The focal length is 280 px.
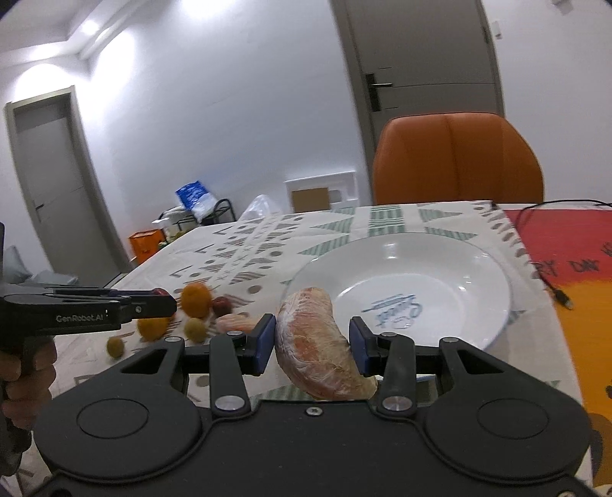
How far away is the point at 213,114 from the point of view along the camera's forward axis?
5.689ft

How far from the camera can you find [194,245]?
56.0 centimetres

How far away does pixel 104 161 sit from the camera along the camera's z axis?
214.3 centimetres

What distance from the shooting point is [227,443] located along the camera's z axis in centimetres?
4.4

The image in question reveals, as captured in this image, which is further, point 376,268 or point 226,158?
point 226,158

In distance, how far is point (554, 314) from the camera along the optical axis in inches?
6.96

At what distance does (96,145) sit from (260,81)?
1837 millimetres

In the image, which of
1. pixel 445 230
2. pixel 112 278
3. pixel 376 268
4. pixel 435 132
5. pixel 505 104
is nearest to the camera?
pixel 376 268

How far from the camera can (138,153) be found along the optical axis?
2044 mm

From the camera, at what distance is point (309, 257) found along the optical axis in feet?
1.289

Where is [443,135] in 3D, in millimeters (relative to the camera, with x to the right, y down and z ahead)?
(349, -317, 668)

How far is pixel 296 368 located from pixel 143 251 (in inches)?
109.18

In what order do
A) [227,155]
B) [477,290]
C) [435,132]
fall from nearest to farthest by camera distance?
[477,290]
[435,132]
[227,155]

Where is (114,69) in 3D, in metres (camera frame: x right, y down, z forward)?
(-1.796, -1.654, 1.684)

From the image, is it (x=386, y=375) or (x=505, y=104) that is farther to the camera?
(x=505, y=104)

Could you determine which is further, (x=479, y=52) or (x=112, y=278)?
(x=112, y=278)

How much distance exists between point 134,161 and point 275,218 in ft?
7.422

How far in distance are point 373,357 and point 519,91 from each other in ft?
5.208

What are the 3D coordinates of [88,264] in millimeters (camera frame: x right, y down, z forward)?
(-2186, 114, 2131)

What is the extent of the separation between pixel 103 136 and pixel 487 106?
3180 mm

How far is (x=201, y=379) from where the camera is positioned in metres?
0.232

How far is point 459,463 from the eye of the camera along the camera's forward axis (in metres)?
0.035

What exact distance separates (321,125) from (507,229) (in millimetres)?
1498
